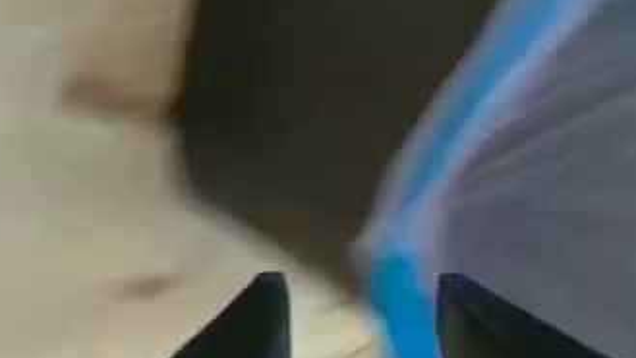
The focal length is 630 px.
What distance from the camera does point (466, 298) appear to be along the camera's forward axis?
0.092 metres

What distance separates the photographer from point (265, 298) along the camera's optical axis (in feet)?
0.298

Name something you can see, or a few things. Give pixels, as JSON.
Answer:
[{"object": "blue hem", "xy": [404, 314]}]

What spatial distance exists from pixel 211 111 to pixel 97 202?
0.044 m

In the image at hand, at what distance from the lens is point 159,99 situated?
196 mm

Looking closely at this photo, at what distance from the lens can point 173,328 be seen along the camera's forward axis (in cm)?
23.9

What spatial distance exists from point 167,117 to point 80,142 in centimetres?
3.3

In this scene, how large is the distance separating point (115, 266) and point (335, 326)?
203 mm

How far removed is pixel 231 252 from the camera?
25.7 centimetres

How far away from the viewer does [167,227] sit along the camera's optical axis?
0.716ft

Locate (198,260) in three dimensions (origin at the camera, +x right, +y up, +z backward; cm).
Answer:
(-4.6, -3.1, -24.0)

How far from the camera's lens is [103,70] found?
6.85 inches

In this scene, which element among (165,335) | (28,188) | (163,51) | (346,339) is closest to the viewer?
(28,188)

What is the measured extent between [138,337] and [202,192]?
0.203 feet

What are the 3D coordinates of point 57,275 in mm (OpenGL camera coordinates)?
(-77, -28, -183)

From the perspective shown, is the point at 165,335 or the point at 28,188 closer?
the point at 28,188

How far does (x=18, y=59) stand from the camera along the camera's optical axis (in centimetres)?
15.1
